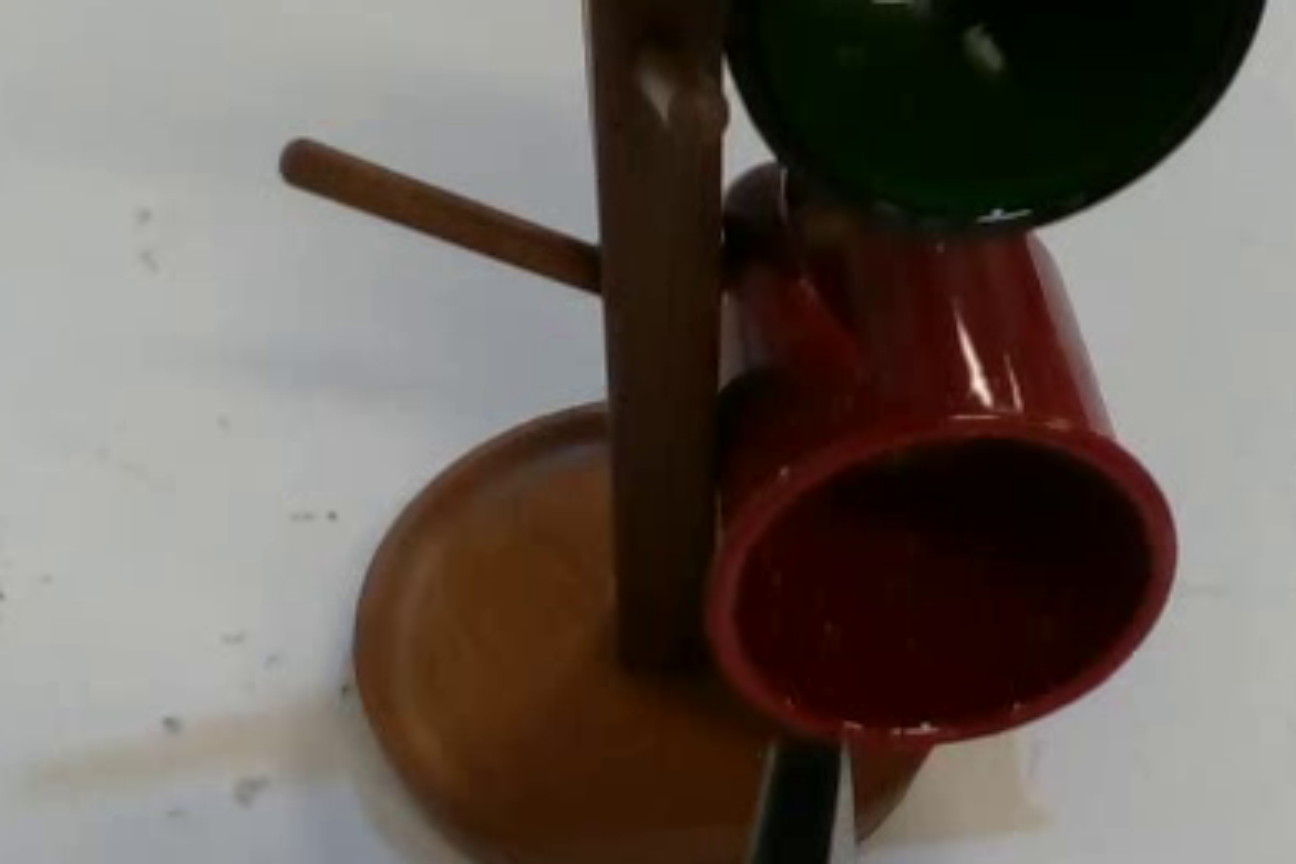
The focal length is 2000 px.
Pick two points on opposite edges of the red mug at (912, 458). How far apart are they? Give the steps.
Actual span: about 8.7 cm
Opposite edges: (721, 450), (1143, 469)
Span in pixels = sqrt((1143 - 721)^2 + (469 - 450)^2) = 422 px
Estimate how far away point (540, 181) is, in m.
0.627
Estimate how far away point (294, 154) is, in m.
0.364
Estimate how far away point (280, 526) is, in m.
0.529
